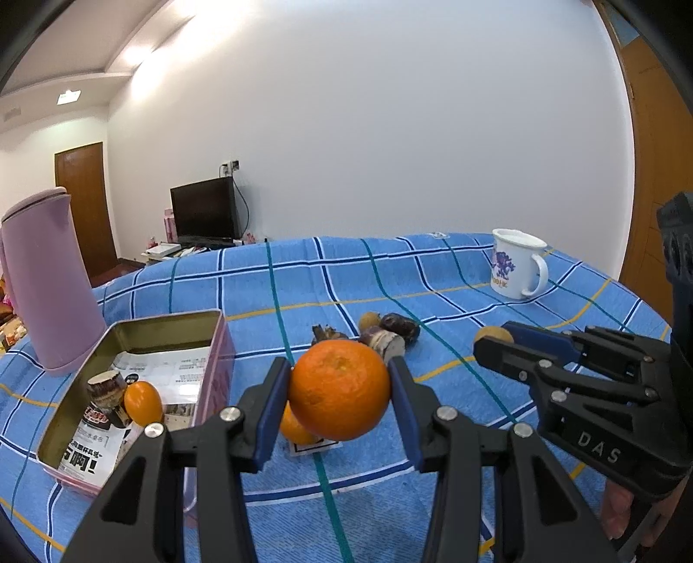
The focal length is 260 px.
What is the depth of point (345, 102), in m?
1.141
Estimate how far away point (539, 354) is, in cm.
10.1
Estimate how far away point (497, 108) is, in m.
0.848
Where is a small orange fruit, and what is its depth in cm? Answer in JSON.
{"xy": [340, 380], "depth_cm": 9.9}
